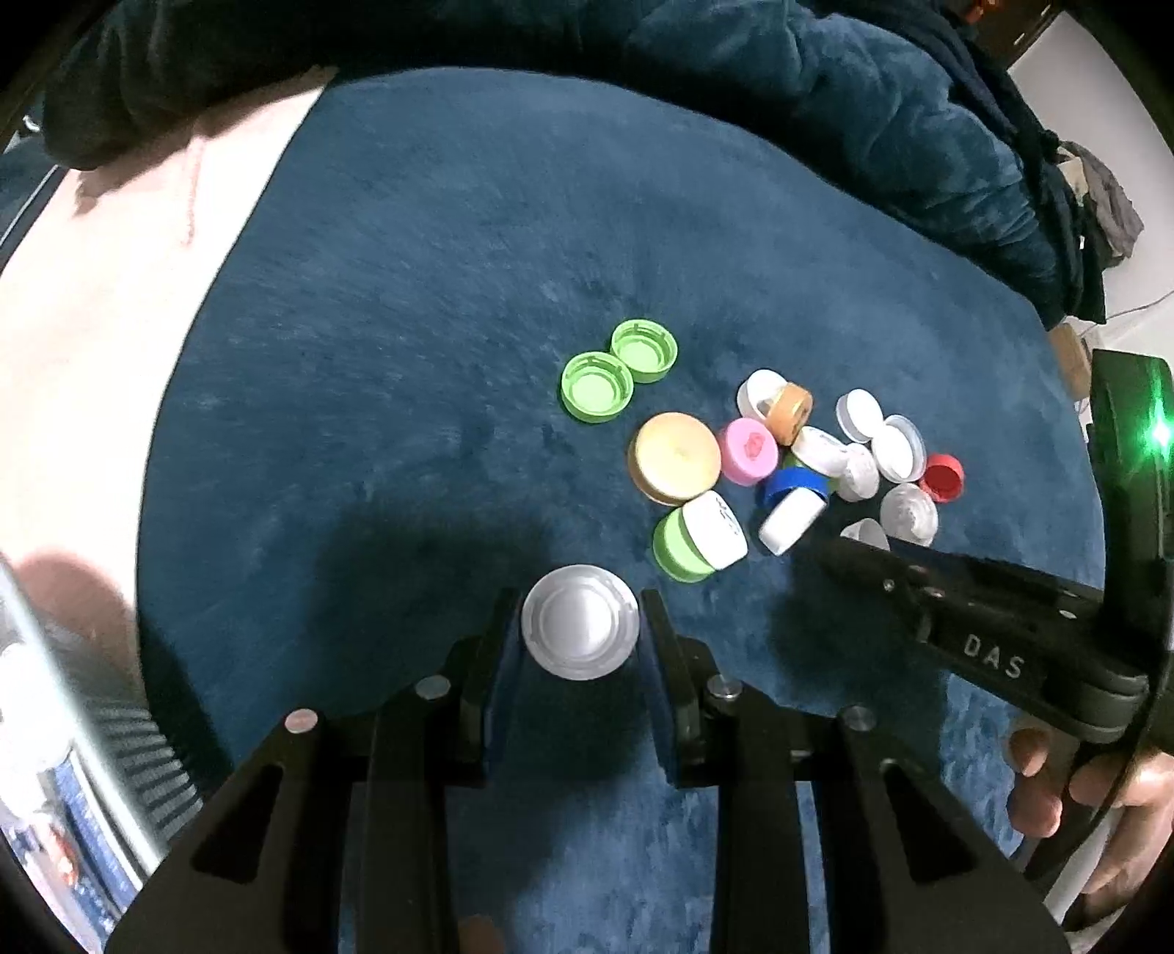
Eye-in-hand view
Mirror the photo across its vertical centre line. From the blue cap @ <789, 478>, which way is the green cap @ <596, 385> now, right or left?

right

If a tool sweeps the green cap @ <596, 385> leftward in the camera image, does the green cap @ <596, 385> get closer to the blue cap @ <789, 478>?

no

